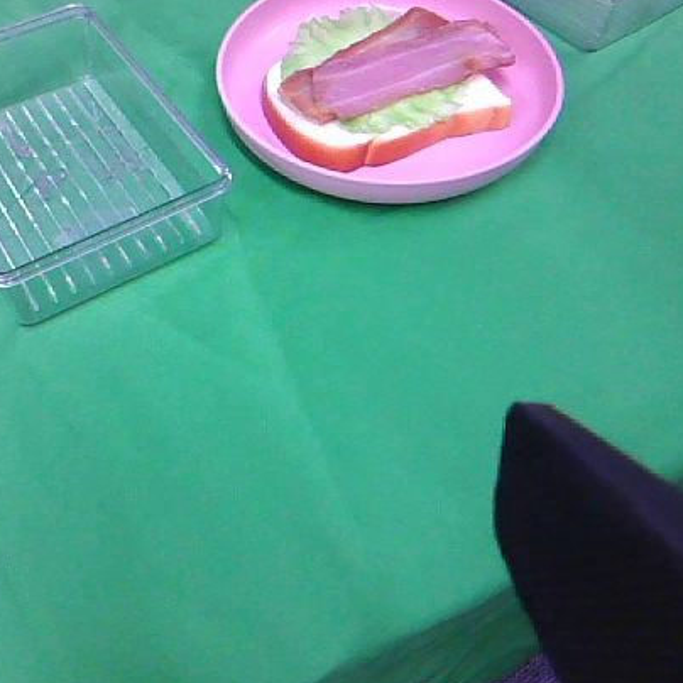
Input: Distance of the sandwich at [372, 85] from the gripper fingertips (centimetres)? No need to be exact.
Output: Approximately 41 cm.
